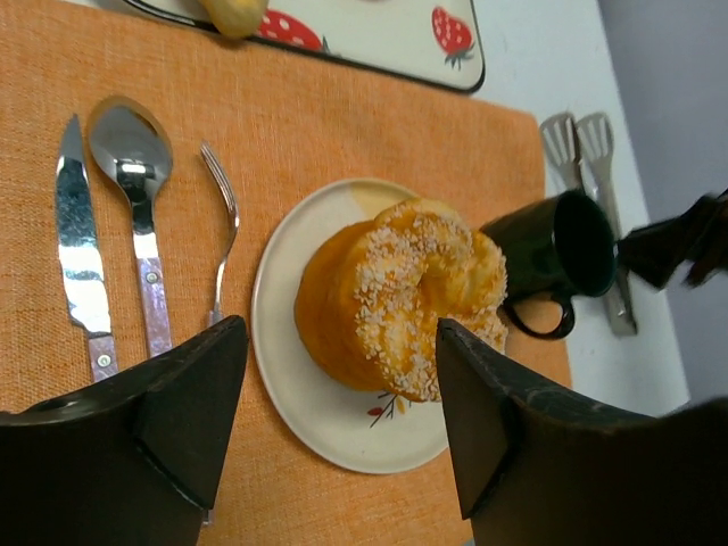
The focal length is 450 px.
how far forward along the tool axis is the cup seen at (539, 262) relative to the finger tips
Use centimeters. 15
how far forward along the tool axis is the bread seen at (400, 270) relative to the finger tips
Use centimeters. 7
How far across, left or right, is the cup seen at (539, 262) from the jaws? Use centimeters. 15 right
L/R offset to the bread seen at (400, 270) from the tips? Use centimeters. 3 right
